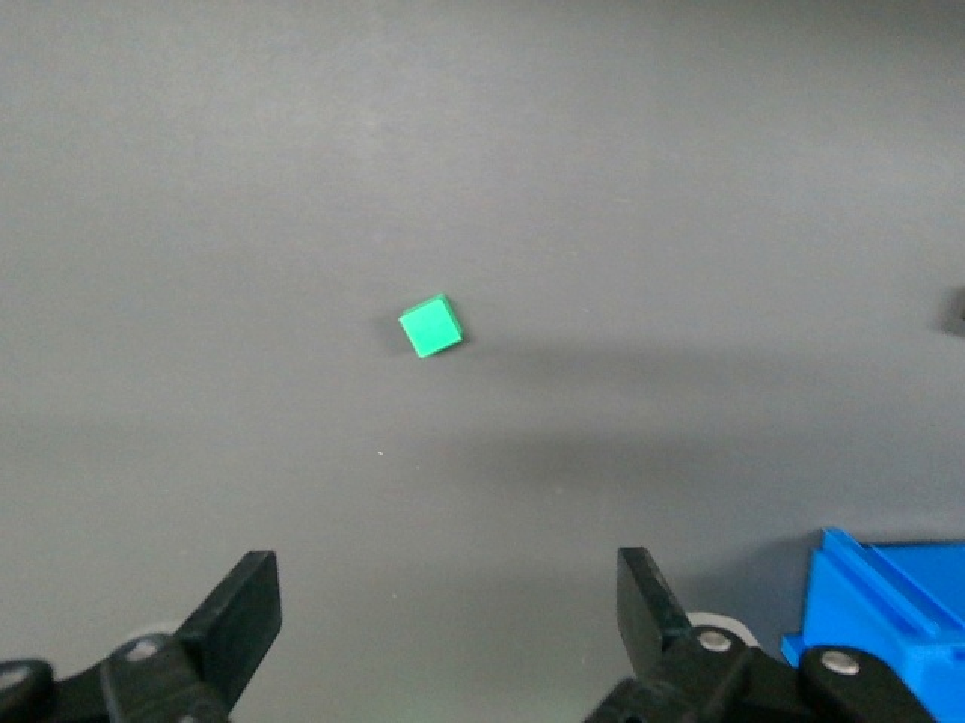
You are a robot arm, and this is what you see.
Grasp planning: width of the green cube at pixel column 430, row 324, in centimeters? Tell me briefly.

3.9 centimeters or so.

What distance is the green cube at pixel column 430, row 324 from the camera at, in centimeters? Tell me briefly.

44.7 centimeters.

